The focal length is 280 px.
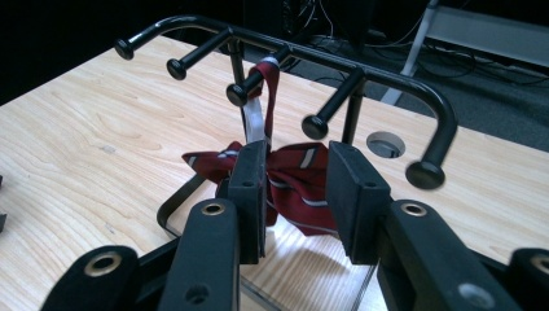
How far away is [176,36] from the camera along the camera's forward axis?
1.43 metres

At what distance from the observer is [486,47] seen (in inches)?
51.17

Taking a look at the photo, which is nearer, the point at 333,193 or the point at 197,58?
the point at 333,193

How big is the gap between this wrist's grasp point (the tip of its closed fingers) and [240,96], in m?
0.05

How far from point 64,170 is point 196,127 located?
17.2 centimetres

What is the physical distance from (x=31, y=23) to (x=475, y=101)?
73.57 inches

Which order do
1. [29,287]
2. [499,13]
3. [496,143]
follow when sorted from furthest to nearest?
[499,13]
[496,143]
[29,287]

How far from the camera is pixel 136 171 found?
0.35 metres

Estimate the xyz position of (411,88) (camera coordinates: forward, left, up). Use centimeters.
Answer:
(13.5, -6.6, 3.2)

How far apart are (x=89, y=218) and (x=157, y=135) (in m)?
0.14

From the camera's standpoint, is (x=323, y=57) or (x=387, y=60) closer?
(x=323, y=57)

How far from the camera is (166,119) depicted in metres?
0.41

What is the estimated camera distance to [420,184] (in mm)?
104

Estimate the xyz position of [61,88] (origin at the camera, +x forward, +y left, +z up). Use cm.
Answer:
(47.4, 36.1, 11.3)

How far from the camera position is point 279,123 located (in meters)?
0.40

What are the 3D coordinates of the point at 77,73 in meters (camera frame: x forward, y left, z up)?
(0.504, 0.355, 0.148)

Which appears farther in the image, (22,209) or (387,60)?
(387,60)

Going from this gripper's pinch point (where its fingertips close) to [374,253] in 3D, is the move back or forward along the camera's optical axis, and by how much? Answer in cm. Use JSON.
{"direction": "back", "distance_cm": 3.2}

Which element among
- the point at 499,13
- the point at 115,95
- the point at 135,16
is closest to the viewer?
the point at 115,95

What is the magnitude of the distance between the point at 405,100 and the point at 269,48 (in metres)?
1.43

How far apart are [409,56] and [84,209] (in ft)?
5.25

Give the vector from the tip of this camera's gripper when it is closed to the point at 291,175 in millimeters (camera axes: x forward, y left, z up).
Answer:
(83, -4, -7)

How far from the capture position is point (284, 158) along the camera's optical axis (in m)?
0.19

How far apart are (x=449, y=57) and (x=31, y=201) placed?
81.02 inches

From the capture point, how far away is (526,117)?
1352mm

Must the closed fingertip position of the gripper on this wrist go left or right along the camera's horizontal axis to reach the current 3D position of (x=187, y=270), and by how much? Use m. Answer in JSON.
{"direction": "left", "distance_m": 0.025}

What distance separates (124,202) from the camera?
319 mm
